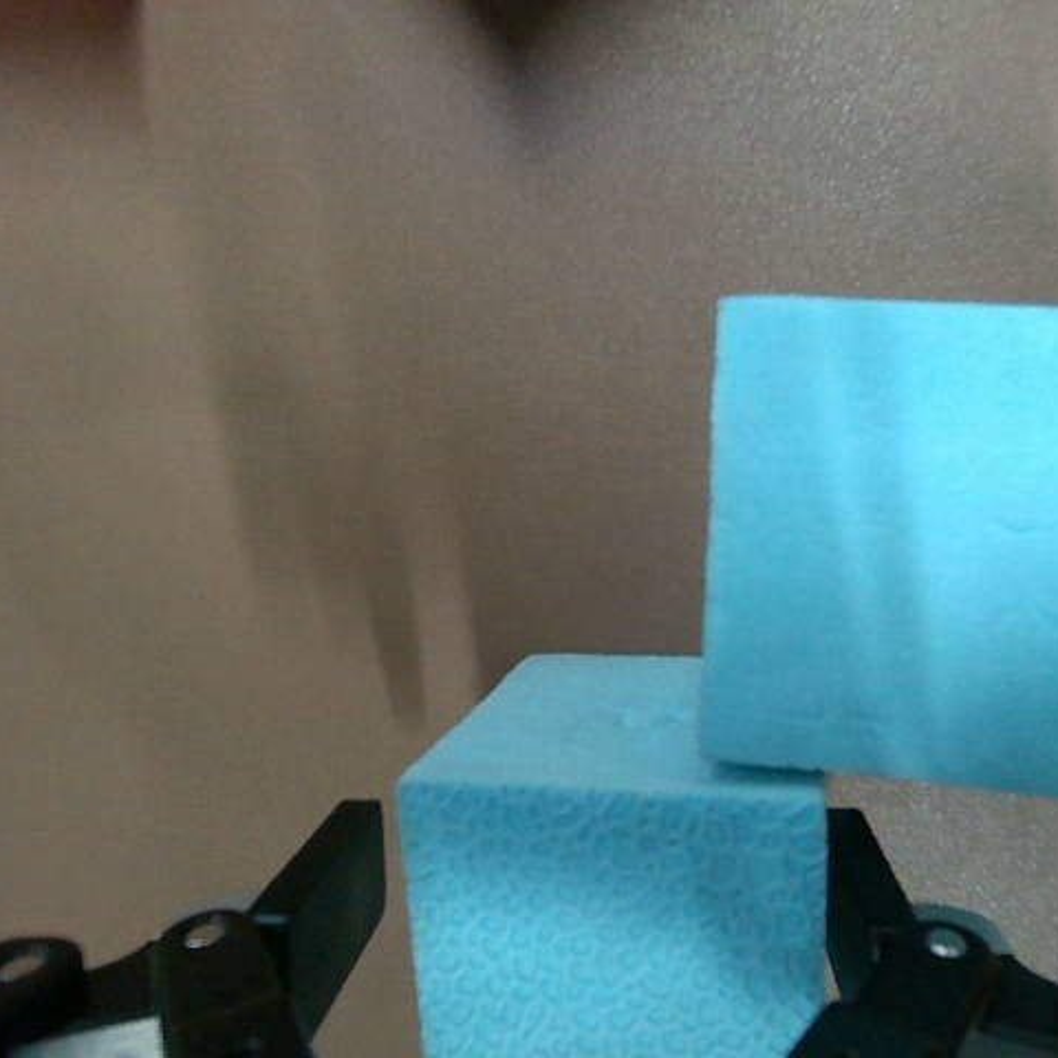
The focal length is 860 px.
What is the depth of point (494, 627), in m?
0.18
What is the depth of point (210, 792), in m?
0.20
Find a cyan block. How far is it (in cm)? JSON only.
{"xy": [616, 891], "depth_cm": 11.3}
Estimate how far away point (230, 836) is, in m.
0.20
